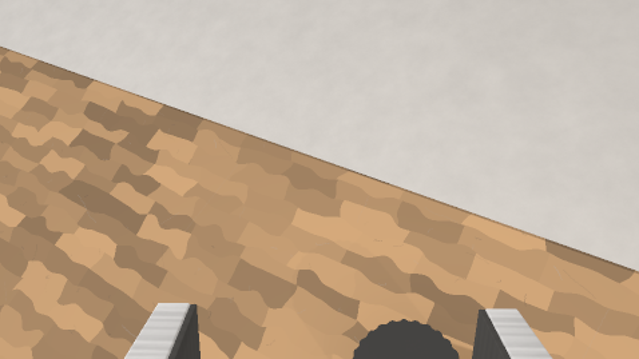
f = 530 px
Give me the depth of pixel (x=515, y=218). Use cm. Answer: 87.2 cm
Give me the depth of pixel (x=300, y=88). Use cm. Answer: 113.1 cm
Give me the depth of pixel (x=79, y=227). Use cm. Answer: 30.3 cm
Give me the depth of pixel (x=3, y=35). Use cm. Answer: 153.3 cm
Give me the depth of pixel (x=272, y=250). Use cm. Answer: 26.3 cm
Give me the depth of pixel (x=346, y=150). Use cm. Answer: 102.4 cm
